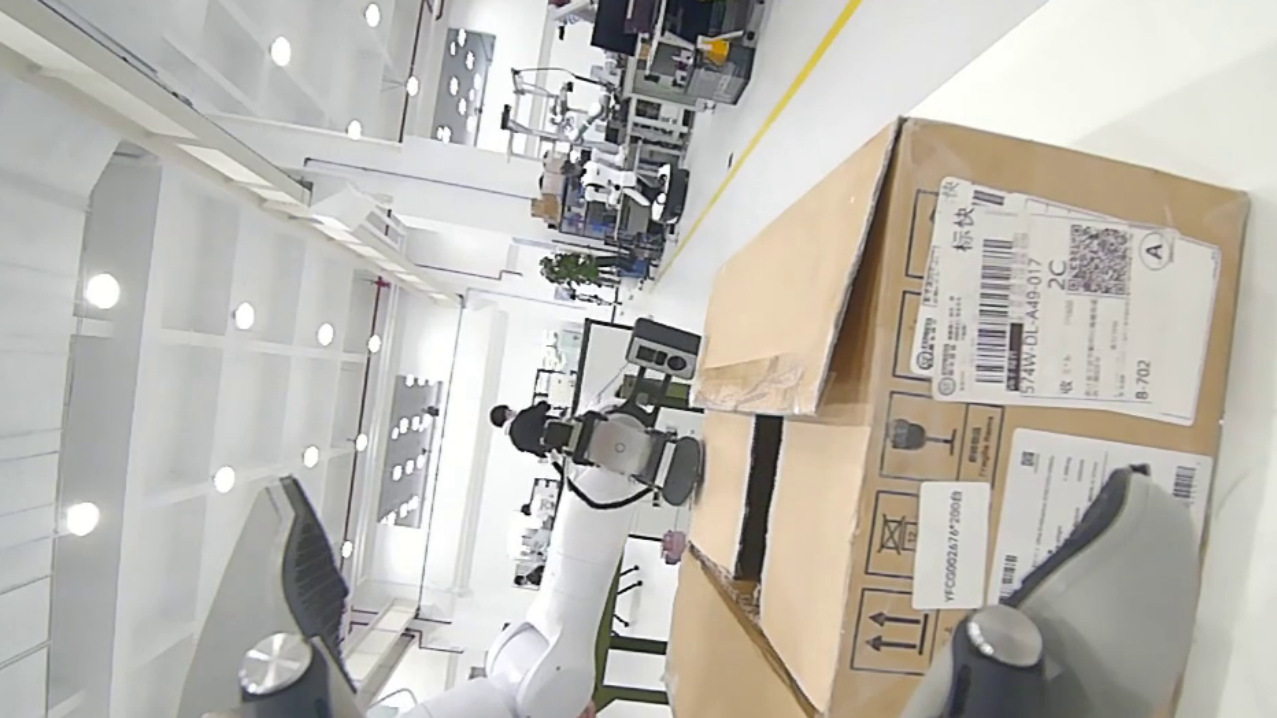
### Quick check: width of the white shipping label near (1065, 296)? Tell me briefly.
Approximately 79 mm.

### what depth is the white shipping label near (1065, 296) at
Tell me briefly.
The depth is 256 mm.

